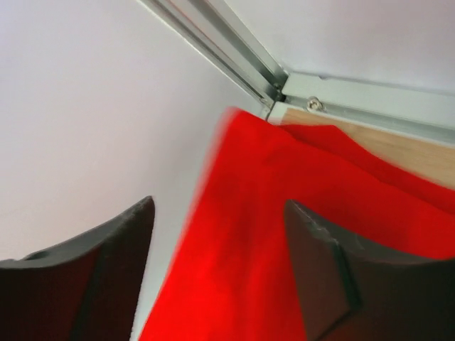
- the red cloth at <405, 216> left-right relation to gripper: right
